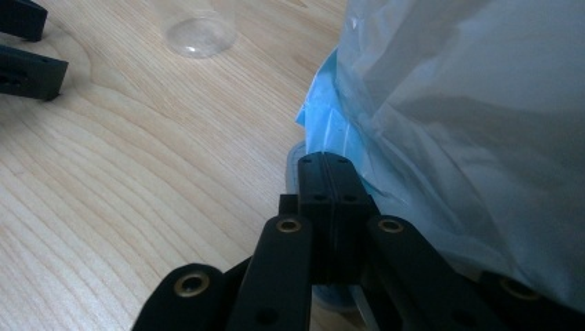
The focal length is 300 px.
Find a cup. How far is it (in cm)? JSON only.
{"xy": [197, 21], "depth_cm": 21.9}
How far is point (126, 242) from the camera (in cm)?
13.0
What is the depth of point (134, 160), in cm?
15.3
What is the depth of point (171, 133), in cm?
16.3
